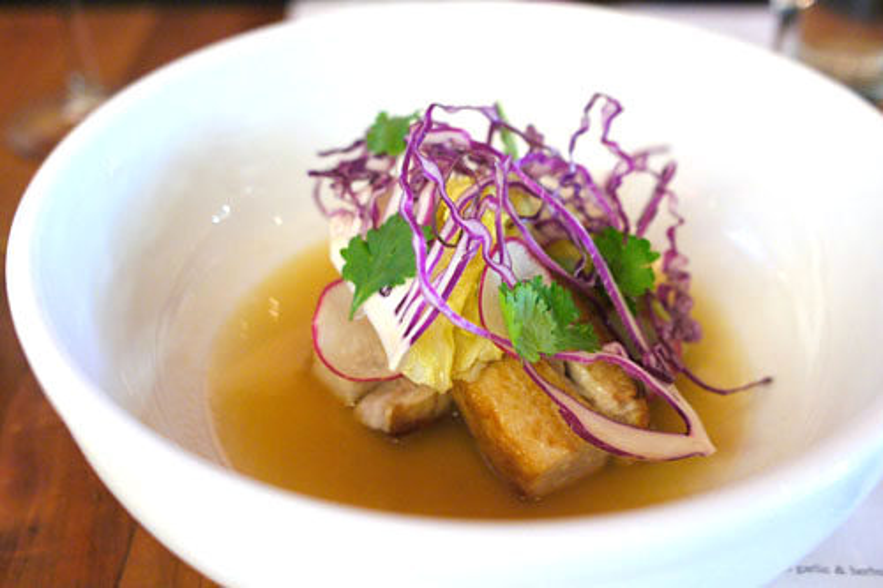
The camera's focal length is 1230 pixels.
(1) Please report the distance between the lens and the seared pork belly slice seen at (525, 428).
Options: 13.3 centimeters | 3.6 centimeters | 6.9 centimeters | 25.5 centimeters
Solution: 25.5 centimeters
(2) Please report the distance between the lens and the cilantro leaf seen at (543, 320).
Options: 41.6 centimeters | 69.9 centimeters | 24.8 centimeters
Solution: 24.8 centimeters
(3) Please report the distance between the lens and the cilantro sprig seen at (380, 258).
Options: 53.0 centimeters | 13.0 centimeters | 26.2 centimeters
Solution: 26.2 centimeters
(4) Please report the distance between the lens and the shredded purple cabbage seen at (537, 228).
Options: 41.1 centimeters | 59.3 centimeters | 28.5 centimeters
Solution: 28.5 centimeters
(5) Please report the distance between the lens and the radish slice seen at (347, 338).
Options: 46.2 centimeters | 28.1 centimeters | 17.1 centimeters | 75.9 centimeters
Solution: 28.1 centimeters
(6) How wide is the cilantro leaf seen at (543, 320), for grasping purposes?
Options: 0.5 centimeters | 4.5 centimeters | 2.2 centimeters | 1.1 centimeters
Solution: 2.2 centimeters
